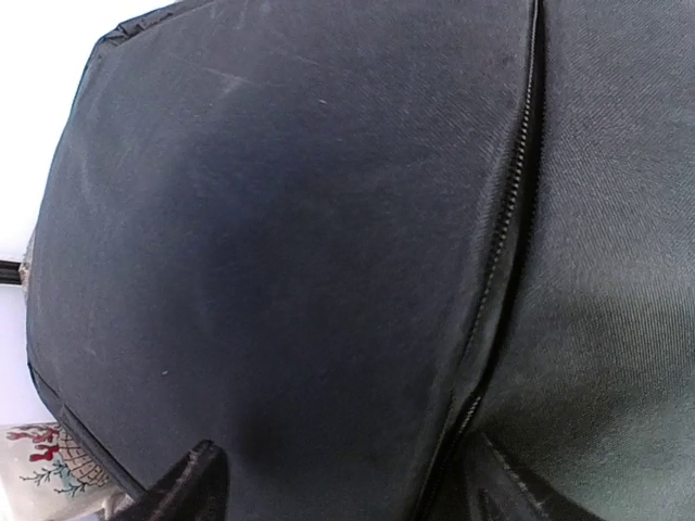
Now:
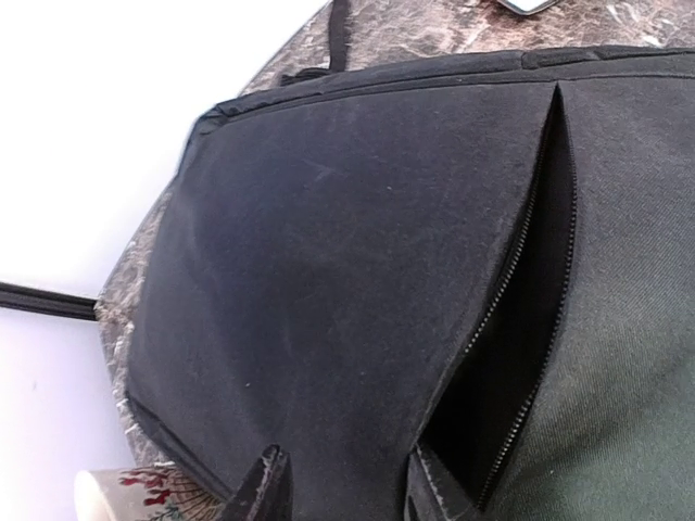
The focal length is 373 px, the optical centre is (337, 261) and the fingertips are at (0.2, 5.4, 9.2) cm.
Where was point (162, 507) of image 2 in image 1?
[49, 463]
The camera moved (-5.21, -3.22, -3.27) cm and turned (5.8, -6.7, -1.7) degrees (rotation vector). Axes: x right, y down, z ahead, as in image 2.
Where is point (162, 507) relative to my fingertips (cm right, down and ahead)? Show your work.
Same point in image 1: (49, 463)
Lens distortion: too large to triangulate
Depth ≈ 22.1 cm
Right of the camera ≈ -13.5 cm
Down from the camera ≈ 18.8 cm
Offset = (right, down, depth) - fingertips = (-13.5, 18.8, 22.1) - (0.2, 5.4, 9.2) = (-13.7, 13.4, 12.9) cm
Is that point where the fingertips would close? no
